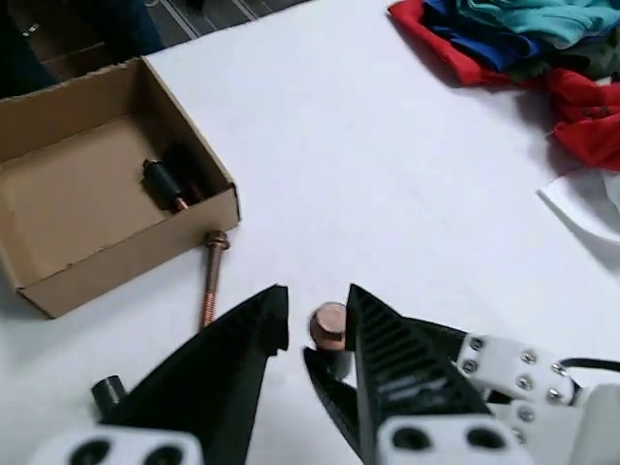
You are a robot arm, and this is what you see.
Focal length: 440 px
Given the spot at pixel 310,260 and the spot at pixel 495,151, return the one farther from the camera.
Between the spot at pixel 310,260 and the spot at pixel 495,151, the more distant from the lens is the spot at pixel 495,151.
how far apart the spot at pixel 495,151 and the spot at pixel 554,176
The direct distance between the spot at pixel 495,151 and the spot at pixel 554,176 works out to 56 millimetres.
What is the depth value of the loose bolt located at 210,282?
Judging by eye, the loose bolt located at 210,282 is 309 millimetres from the camera.
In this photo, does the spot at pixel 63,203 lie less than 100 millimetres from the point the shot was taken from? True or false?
false
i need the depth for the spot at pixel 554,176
The scene depth at the spot at pixel 554,176 is 398 millimetres.
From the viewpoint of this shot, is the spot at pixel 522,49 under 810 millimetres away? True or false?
true
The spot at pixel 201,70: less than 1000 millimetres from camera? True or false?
true
